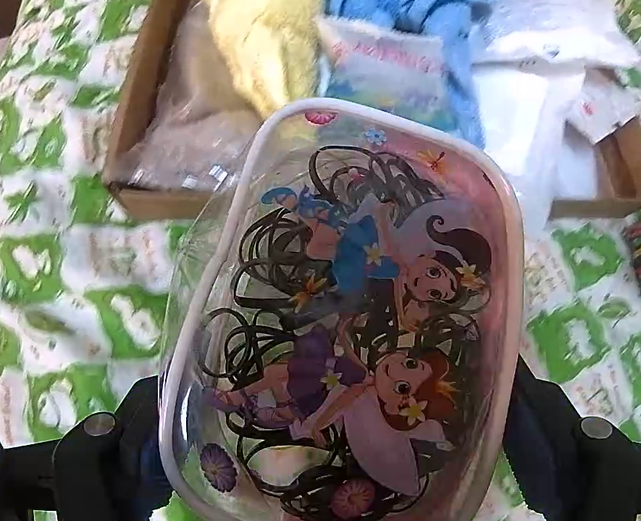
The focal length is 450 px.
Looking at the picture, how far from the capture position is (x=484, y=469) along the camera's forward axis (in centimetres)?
8.1

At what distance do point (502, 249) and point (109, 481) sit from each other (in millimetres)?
93

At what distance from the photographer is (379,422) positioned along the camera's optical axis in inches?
3.37

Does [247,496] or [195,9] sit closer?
[247,496]

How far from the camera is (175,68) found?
0.682 ft

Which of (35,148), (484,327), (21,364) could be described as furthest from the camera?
(35,148)

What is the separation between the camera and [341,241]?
0.10 m

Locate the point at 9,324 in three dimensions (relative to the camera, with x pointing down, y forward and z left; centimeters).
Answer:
(3.1, 16.5, 14.1)

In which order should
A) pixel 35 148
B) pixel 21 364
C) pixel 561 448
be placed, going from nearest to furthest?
1. pixel 561 448
2. pixel 21 364
3. pixel 35 148

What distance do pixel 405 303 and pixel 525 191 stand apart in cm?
13.1

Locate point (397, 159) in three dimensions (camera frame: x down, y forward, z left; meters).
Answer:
(-0.023, 0.101, -0.018)

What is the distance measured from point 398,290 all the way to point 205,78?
151 mm

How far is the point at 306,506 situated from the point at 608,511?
57 millimetres

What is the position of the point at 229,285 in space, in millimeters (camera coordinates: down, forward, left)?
(5, 93, 19)

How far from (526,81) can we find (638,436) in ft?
0.67

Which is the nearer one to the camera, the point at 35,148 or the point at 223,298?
the point at 223,298

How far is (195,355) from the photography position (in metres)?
0.09

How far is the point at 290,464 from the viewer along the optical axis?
84 millimetres

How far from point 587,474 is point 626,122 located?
0.24 m

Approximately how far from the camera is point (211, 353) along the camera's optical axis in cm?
8.9

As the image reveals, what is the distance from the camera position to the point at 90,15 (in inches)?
9.68

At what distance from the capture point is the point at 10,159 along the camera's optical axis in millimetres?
198
